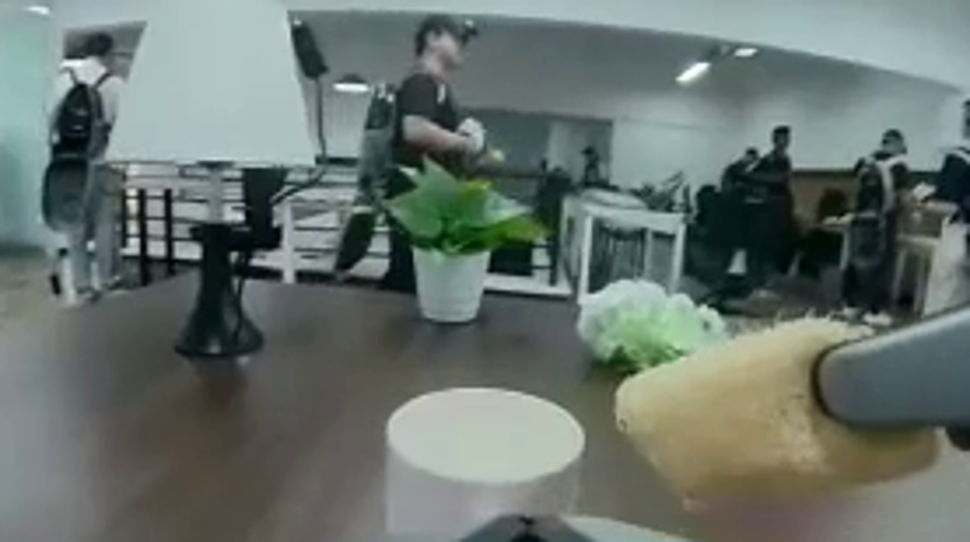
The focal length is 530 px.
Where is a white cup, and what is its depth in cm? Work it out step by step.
Pixel: (467, 452)
Edges: (390, 461), (579, 461)
Apparent size = 579 - 390 = 189 px
Physical size ≈ 7.0 cm
Depth = focal length · physical size / apparent size = 530 · 7.0 / 189 = 19.6 cm
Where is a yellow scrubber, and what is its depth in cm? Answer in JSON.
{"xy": [726, 421], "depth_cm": 16.2}
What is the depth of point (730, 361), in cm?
16.6
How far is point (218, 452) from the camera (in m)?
0.321
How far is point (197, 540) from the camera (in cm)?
23.3
